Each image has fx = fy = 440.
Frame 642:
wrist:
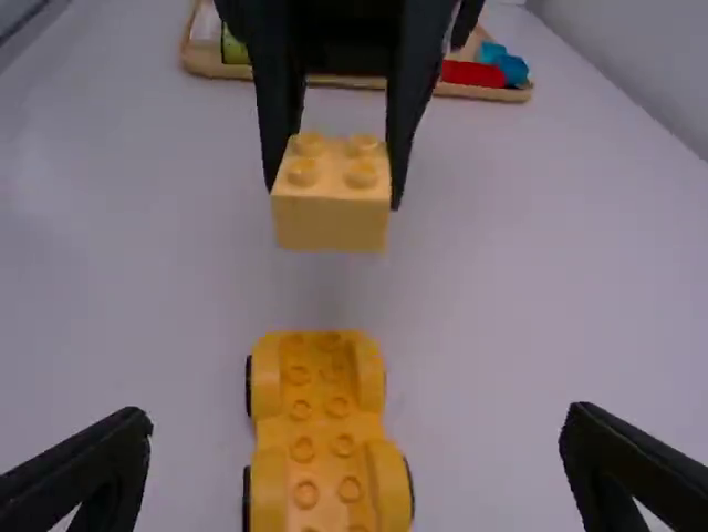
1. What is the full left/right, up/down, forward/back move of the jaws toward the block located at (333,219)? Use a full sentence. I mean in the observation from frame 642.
To bring the fingertips to the block located at (333,219), the gripper must move 0.7 centimetres to the left, 3.4 centimetres up and 4.1 centimetres forward.
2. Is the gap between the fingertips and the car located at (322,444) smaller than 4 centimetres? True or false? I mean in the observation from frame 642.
False.
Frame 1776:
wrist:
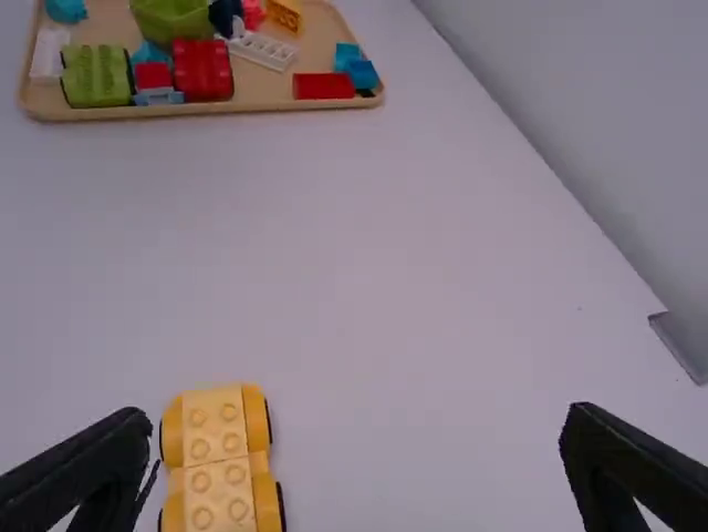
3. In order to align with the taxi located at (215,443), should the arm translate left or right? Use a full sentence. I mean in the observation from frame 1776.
To line up with the taxi located at (215,443), the gripper must shift left.
